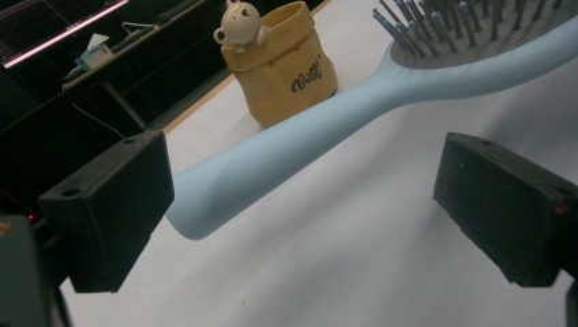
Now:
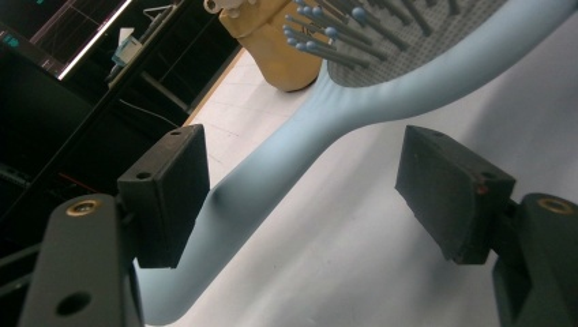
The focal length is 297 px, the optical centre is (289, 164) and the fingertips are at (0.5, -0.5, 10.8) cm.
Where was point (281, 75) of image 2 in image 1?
[267, 112]
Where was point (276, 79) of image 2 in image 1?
[261, 115]
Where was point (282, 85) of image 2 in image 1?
[266, 122]
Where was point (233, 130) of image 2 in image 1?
[207, 156]
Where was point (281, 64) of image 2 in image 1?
[271, 103]
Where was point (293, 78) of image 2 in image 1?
[279, 116]
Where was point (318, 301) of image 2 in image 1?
out of view
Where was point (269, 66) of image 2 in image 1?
[258, 102]
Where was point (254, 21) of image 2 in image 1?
[256, 59]
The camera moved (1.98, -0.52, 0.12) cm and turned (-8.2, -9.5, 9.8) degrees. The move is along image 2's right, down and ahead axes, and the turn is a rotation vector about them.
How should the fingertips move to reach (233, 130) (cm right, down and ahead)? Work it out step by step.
Same point in image 1: (207, 156)
Lens distortion: small
Without the rotation = (207, 156) rotated by (8.2, 9.5, -9.8) degrees = (254, 124)
Parallax in x = 254 - 233 = 21 px
Pixels from centre = 254 - 289 = -35 px
Depth = (focal length * move right - pixels from centre * move ahead) / parallax = (297 * 1.98 - (-35) * 0.12) / 21 = (588.06 - (-4.2)) / 21 = 592.26 / 21 = 28.2 cm
Right of the camera = (x - centre x) * depth / focal length = (233 - 289) * 28.2 / 297 = -5.3 cm
Down from the camera = (y - centre y) * depth / focal length = (130 - 164) * 28.2 / 297 = -3.2 cm
From the fingertips = (right, down, depth) - fingertips = (-5.3, -3.2, 28.2) - (0.5, -0.5, 10.8) = (-5.8, -2.7, 17.4) cm
Between the fingers? no
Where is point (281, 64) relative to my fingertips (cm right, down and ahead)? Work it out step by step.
Same point in image 1: (271, 103)
Lens distortion: small
Without the rotation = (271, 103) rotated by (8.2, 9.5, -9.8) degrees = (306, 57)
Parallax in x = 306 - 281 = 25 px
Pixels from centre = 306 - 289 = 17 px
Depth = (focal length * move right - pixels from centre * move ahead) / parallax = (297 * 1.98 - 17 * 0.12) / 25 = (588.06 - 2.04) / 25 = 586.02 / 25 = 23.4 cm
Right of the camera = (x - centre x) * depth / focal length = (281 - 289) * 23.4 / 297 = -0.6 cm
Down from the camera = (y - centre y) * depth / focal length = (64 - 164) * 23.4 / 297 = -7.9 cm
From the fingertips = (right, down, depth) - fingertips = (-0.6, -7.9, 23.4) - (0.5, -0.5, 10.8) = (-1.1, -7.4, 12.6) cm
Between the fingers? no
